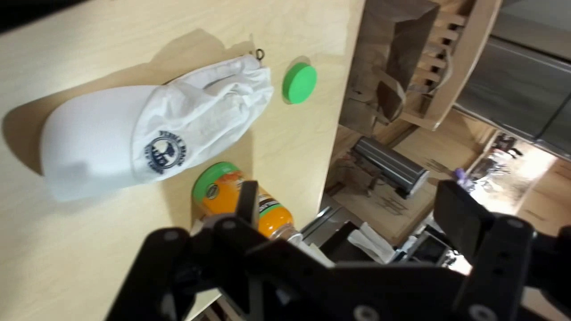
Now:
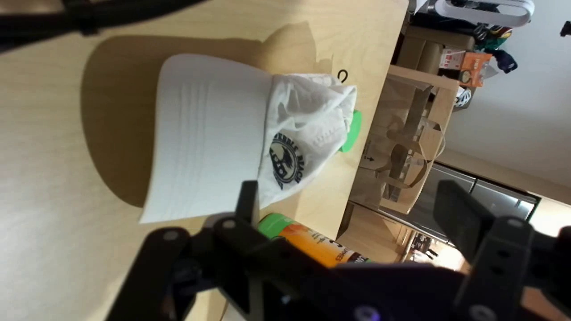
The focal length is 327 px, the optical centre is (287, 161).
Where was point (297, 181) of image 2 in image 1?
[179, 164]
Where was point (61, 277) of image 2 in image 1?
[41, 222]
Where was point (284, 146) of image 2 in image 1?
[169, 141]
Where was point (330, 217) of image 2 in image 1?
[310, 150]
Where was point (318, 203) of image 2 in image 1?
[285, 142]
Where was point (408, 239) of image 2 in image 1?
[488, 138]
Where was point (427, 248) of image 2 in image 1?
[511, 148]
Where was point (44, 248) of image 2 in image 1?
[22, 212]
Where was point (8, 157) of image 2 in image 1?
out of view
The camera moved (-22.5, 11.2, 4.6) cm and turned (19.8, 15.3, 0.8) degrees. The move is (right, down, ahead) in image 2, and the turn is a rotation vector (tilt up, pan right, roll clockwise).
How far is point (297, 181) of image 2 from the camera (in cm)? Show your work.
Same point in image 1: (179, 164)
Lens distortion: small
Corrected for the turn = (179, 164) rotated by (-19.8, -15.3, -0.8) degrees = (57, 295)
Parallax in x = 57 - 297 = -240 px
Pixels from centre = 57 - 287 = -230 px
Depth = (focal length * move right - pixels from centre * move ahead) / parallax = (327 * (-22.5) - (-230) * 4.6) / (-240) = (-7357.5 - (-1058)) / (-240) = -6299.5 / (-240) = 26.2 cm
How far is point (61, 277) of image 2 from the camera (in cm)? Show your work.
Same point in image 1: (41, 222)
Lens distortion: small
Corrected for the turn = (41, 222) rotated by (-19.8, -15.3, -0.8) degrees = (-203, 407)
Parallax in x = -203 - 61 = -264 px
Pixels from centre = -203 - 287 = -490 px
Depth = (focal length * move right - pixels from centre * move ahead) / parallax = (327 * (-22.5) - (-490) * 4.6) / (-264) = (-7357.5 - (-2254)) / (-264) = -5103.5 / (-264) = 19.3 cm
